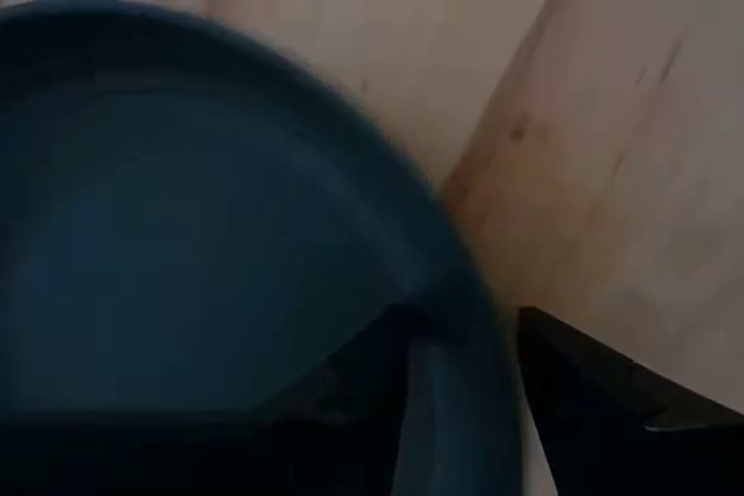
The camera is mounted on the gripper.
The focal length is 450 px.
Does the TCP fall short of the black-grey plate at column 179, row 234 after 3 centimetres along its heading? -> nope
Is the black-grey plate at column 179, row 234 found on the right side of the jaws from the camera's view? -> nope
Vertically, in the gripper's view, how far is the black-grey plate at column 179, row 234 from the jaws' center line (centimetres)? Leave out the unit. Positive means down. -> -1.9
